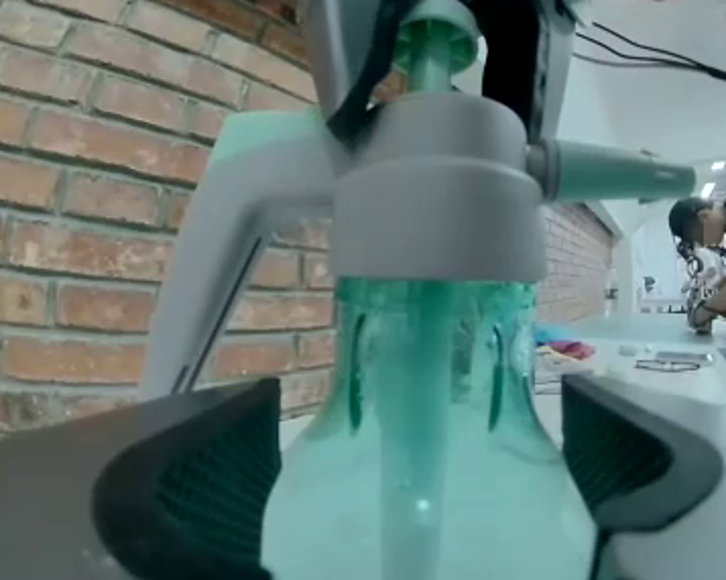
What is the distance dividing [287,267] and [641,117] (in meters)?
2.864

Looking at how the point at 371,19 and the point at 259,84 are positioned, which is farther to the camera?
the point at 259,84

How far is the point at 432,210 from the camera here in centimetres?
6.4

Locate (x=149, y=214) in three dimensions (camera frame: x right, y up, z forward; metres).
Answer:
(-0.246, 0.075, 0.320)

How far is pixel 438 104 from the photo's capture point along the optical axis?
0.214ft

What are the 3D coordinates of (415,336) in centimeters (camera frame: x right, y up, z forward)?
(1.2, -1.1, 7.0)

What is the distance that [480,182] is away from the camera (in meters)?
0.062

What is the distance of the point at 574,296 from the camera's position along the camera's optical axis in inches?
54.00

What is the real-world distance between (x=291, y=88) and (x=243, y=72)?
3.04 inches

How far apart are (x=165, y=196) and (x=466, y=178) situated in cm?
37.7

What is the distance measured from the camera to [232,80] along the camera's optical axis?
0.352 metres

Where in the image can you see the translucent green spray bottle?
[419, 564]

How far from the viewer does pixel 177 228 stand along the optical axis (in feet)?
1.122

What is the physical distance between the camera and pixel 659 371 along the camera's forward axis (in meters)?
0.487

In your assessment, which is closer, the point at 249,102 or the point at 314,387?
the point at 249,102

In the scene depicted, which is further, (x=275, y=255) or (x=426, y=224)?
(x=275, y=255)

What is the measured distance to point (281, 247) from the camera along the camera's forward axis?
42.6cm

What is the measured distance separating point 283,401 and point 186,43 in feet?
1.623
